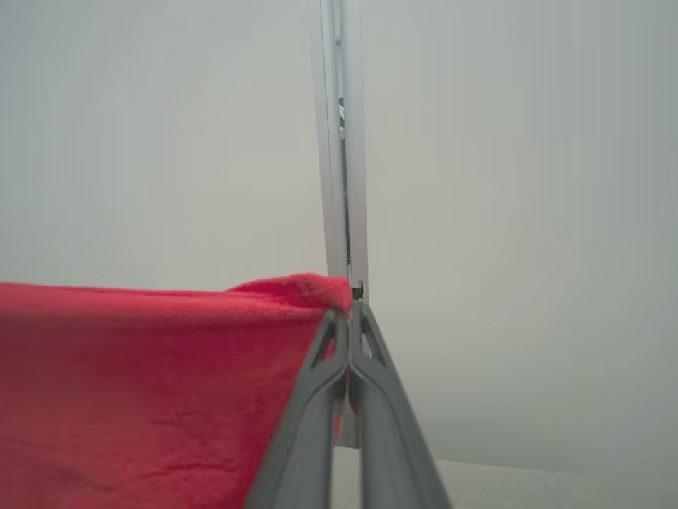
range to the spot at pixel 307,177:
59.8 centimeters
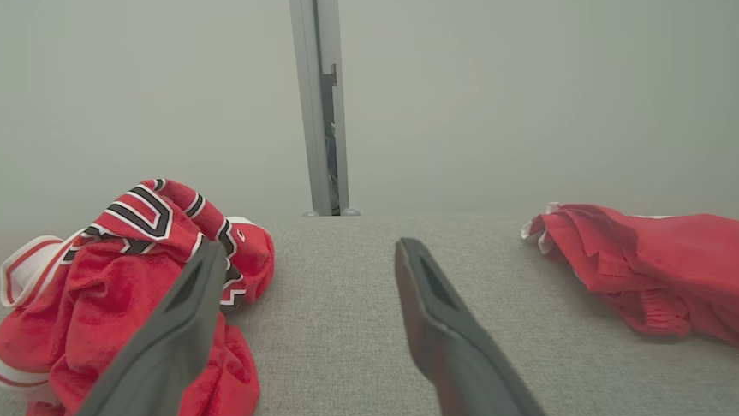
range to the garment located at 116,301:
19.5 centimeters
